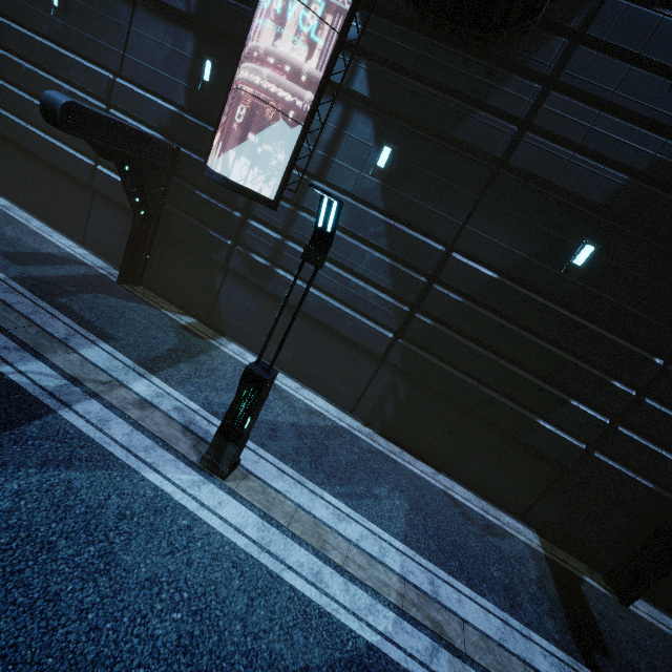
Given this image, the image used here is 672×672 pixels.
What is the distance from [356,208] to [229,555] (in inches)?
338

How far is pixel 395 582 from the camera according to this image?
645 centimetres

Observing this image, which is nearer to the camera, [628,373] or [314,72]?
[628,373]

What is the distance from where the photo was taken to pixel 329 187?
32.9ft

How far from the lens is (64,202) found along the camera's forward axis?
12688 millimetres

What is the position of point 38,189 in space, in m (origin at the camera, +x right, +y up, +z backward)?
(-11.45, 5.63, -12.92)

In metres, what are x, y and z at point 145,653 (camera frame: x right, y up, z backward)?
(-2.30, -3.84, -4.06)

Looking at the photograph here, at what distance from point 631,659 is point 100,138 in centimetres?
1745

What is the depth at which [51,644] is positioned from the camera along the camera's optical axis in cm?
379

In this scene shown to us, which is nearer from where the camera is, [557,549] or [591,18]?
[591,18]

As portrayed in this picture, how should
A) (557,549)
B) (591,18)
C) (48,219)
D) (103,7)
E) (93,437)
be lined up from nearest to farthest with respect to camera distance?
(93,437)
(591,18)
(557,549)
(103,7)
(48,219)

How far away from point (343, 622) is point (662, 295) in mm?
9937

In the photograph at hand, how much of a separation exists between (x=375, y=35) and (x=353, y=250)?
530cm

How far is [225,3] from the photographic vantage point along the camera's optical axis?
9.37 m

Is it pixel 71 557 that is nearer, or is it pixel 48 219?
pixel 71 557

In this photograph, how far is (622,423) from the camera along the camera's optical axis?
352 inches

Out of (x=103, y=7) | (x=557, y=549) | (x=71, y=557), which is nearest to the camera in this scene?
(x=71, y=557)

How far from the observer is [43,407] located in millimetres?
6262

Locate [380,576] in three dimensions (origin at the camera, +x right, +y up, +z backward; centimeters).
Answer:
(85, -459, -640)

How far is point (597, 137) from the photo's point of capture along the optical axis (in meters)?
7.68

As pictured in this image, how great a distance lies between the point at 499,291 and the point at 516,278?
2.29 feet

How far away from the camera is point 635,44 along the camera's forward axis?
718cm

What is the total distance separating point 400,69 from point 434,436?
10.2m
